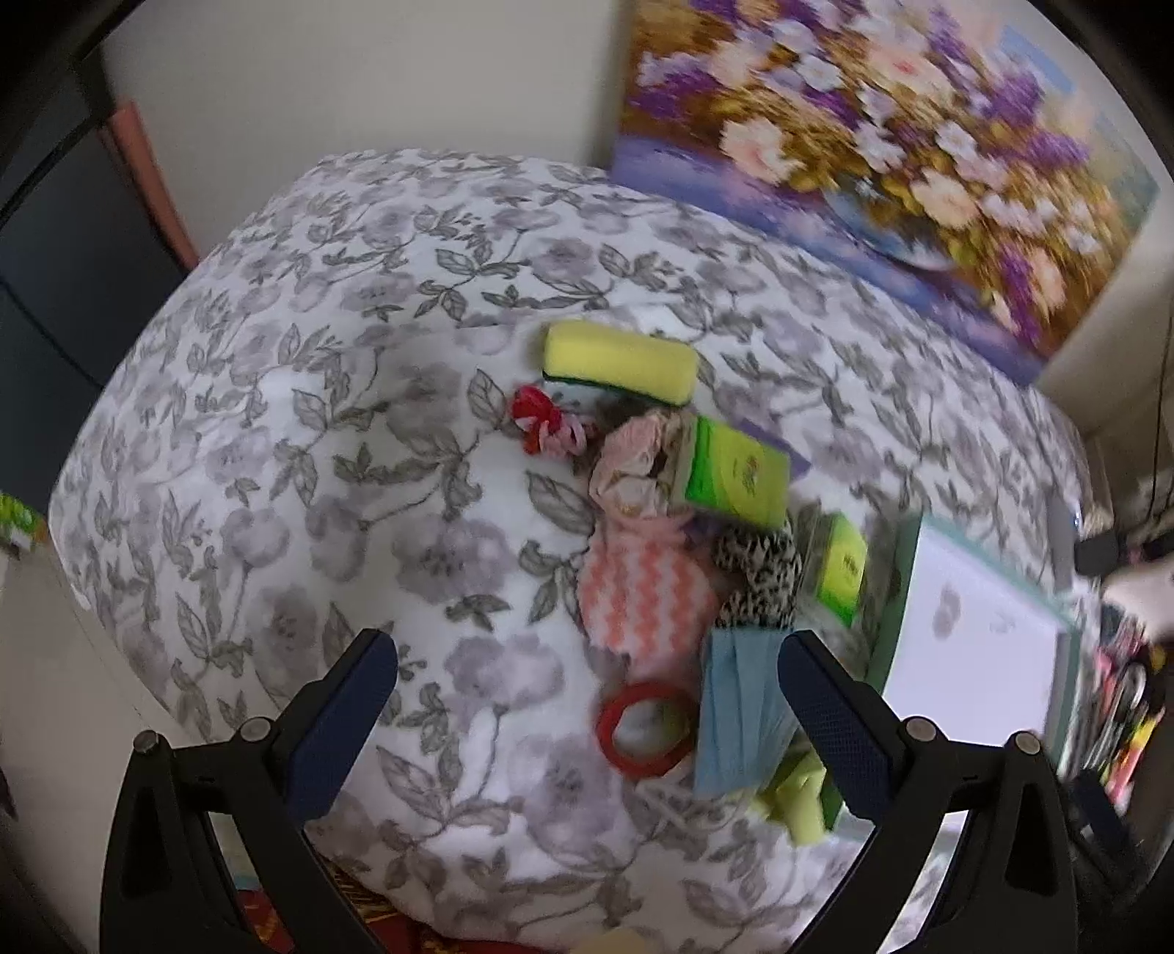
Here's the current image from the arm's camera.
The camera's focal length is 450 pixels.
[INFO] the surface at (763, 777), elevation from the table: 4.1 centimeters
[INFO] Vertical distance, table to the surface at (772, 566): 4.5 centimeters
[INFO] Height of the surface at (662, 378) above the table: 5.0 centimeters
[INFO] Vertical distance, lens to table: 25.9 centimeters
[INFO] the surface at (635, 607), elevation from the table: 2.0 centimeters
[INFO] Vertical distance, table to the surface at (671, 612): 2.5 centimeters
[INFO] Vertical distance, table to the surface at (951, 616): 0.0 centimeters
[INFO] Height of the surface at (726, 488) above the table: 6.3 centimeters
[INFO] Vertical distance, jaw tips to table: 12.5 centimeters
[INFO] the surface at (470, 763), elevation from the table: 0.0 centimeters
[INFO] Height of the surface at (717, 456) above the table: 6.8 centimeters
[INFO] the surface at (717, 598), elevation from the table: 2.1 centimeters
